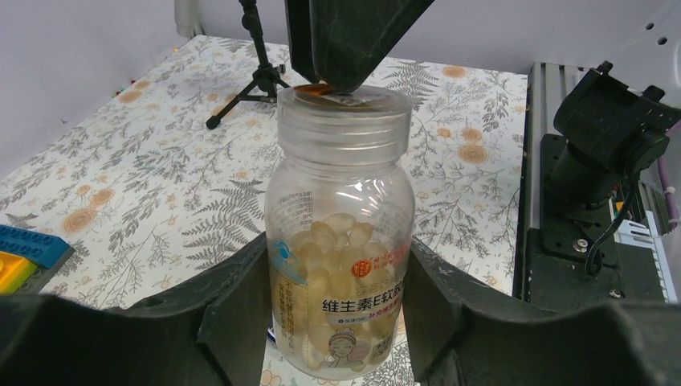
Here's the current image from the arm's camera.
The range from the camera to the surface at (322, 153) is 0.091 metres.
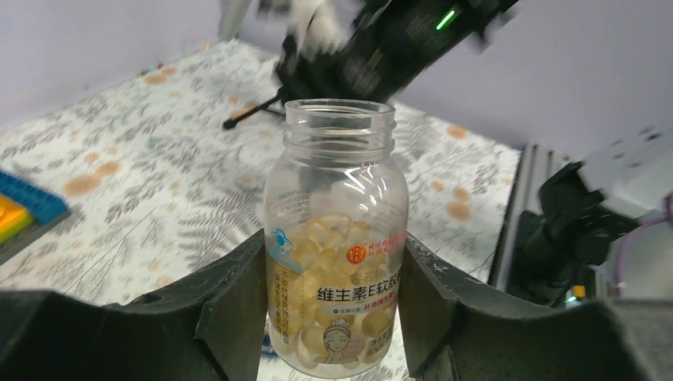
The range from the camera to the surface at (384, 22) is 0.249 metres.
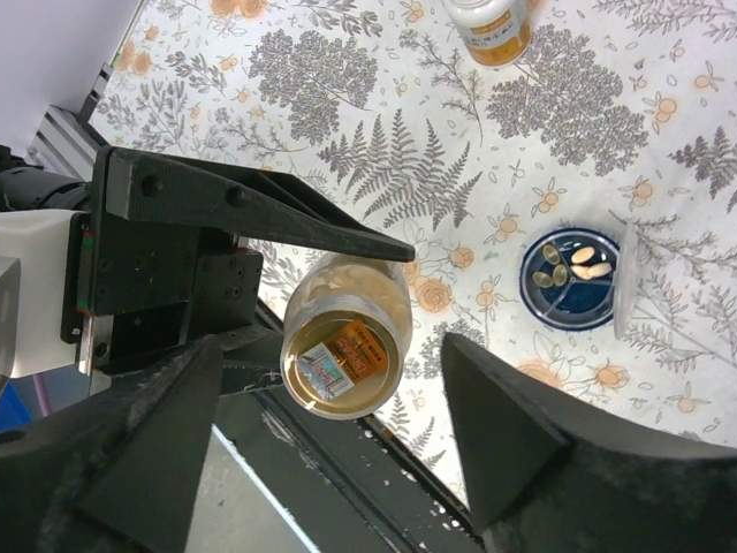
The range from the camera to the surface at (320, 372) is 0.162 metres.
